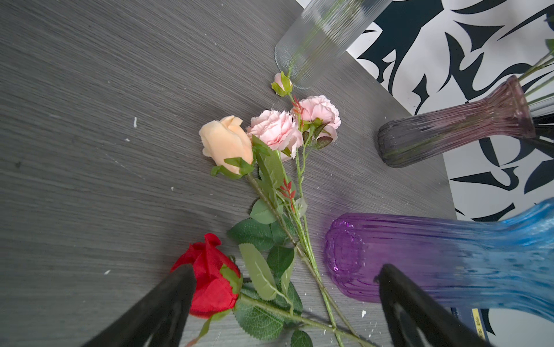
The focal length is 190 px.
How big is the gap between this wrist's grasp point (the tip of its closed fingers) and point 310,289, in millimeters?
185

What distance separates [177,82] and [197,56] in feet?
0.154

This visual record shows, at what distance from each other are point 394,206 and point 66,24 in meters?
0.540

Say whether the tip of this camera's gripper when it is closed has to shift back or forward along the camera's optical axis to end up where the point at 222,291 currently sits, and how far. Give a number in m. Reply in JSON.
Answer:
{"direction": "forward", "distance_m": 0.055}

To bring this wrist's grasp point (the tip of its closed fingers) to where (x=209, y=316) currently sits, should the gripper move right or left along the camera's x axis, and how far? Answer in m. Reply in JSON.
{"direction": "left", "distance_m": 0.055}

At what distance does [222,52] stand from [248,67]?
39mm

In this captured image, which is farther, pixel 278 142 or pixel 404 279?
pixel 278 142

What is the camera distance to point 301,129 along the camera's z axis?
0.283 meters

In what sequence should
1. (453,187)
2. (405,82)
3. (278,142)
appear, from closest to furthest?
(278,142)
(405,82)
(453,187)

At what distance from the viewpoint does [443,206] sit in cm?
58.9

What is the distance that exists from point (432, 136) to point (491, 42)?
13.33 inches

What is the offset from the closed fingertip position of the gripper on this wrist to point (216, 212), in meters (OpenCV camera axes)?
(-0.071, -0.005, 0.111)

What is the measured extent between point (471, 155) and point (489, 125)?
0.523 meters

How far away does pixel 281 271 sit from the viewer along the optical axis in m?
0.197

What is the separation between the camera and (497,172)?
0.639m

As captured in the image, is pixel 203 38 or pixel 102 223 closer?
pixel 102 223

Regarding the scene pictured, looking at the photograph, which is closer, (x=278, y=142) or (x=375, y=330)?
(x=278, y=142)

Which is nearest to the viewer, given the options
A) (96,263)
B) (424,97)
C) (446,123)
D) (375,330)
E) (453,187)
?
(96,263)

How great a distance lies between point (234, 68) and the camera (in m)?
0.269

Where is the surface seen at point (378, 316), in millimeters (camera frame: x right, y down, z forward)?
(149, 222, 305)

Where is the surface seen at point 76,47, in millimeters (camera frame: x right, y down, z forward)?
(-186, -98, 173)

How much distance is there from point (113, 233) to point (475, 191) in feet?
3.115

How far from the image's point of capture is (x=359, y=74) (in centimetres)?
49.6

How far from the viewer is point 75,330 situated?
13.2cm

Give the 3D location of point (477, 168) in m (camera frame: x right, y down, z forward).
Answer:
(0.683, 0.010, 0.684)

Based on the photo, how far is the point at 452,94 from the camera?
0.611 m

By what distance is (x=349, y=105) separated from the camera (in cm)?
42.3
